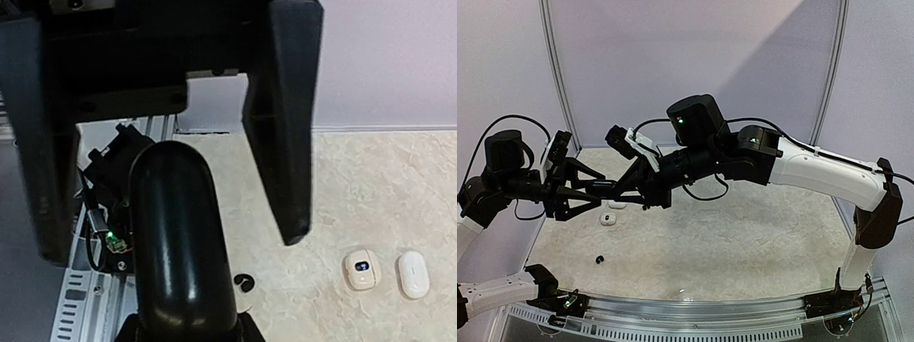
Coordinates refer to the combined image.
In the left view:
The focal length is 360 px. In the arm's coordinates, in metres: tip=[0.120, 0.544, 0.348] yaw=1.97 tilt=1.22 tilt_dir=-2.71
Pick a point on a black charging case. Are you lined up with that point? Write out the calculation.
Black charging case: pixel (174, 241)
Spot straight below the gripper: (188, 329)
Error right in the picture: about 0.000 m
Error up in the picture: about 0.013 m
Picture right, in the arm's axes = (cos(yaw), sin(yaw)) = (cos(1.97), sin(1.97)) = (-0.389, 0.921)
Picture up, in the arm's axes = (-sin(yaw), cos(yaw)) = (-0.921, -0.389)
Move = error right * picture right + error up * picture up = 0.000 * (-0.389, 0.921) + 0.013 * (-0.921, -0.389) = (-0.012, -0.005) m
Goal = tip + move = (0.120, 0.544) + (-0.012, -0.005) = (0.108, 0.539) m
Length of the move = sqrt((-0.012)^2 + (-0.005)^2) = 0.013 m
Lined up (within 0.02 m)? 0.013 < 0.02, so yes
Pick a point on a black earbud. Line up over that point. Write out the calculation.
Black earbud: pixel (244, 284)
Spot straight below the gripper: (188, 329)
Error right in the picture: about 0.043 m
Error up in the picture: about 0.145 m
Picture right, in the arm's axes = (cos(yaw), sin(yaw)) = (cos(1.97), sin(1.97)) = (-0.389, 0.921)
Picture up, in the arm's axes = (-sin(yaw), cos(yaw)) = (-0.921, -0.389)
Move = error right * picture right + error up * picture up = 0.043 * (-0.389, 0.921) + 0.145 * (-0.921, -0.389) = (-0.150, -0.017) m
Goal = tip + move = (0.120, 0.544) + (-0.150, -0.017) = (-0.030, 0.527) m
Length of the move = sqrt((-0.150)^2 + (-0.017)^2) = 0.151 m
Lined up already (within 0.02 m)? 0.151 >= 0.02, so no
